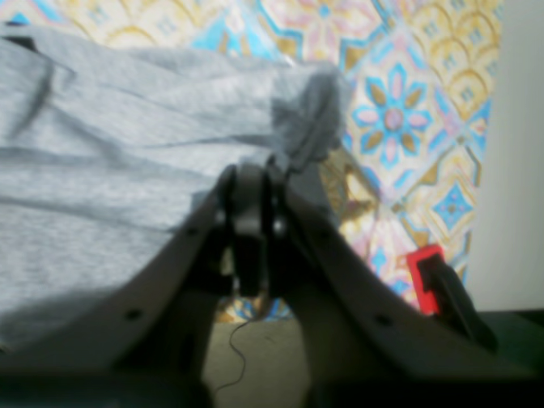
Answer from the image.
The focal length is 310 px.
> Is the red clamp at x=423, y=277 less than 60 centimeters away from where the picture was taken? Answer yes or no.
yes
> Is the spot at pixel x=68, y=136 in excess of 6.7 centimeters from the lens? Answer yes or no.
yes
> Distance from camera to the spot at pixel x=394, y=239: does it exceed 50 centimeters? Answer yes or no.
no
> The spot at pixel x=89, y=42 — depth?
17.1 centimeters
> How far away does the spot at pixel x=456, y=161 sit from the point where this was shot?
26.3 centimeters
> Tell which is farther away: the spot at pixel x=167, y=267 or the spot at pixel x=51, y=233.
the spot at pixel x=51, y=233
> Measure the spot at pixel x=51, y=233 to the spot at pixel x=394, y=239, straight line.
24.2 centimeters
